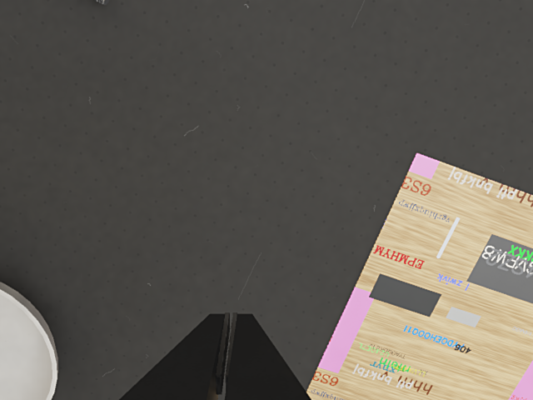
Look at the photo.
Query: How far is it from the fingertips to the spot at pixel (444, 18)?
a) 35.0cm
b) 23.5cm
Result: b
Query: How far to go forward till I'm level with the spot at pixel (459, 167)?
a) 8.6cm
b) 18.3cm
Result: b
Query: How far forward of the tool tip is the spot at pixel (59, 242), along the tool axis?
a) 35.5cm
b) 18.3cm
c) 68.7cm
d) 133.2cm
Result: b
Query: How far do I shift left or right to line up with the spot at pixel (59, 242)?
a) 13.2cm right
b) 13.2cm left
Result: b
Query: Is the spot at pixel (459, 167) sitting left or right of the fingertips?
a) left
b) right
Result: b
